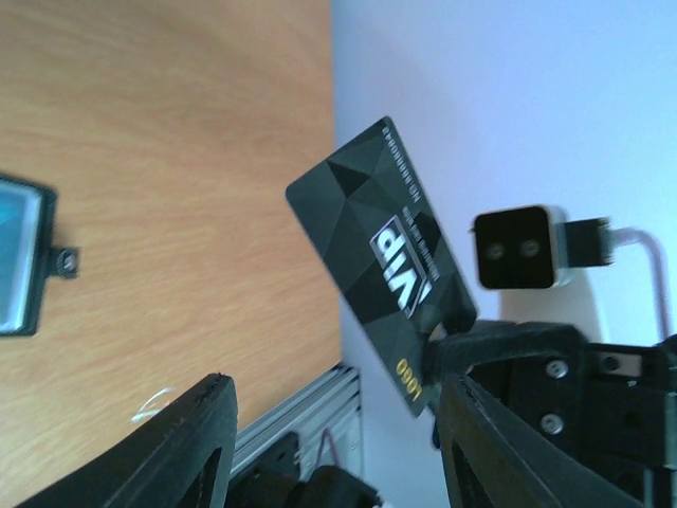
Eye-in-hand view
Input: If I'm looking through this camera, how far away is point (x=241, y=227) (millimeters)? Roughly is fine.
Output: 480
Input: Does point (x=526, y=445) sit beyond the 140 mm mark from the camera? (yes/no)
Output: No
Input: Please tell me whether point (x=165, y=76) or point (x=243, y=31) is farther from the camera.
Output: point (x=243, y=31)
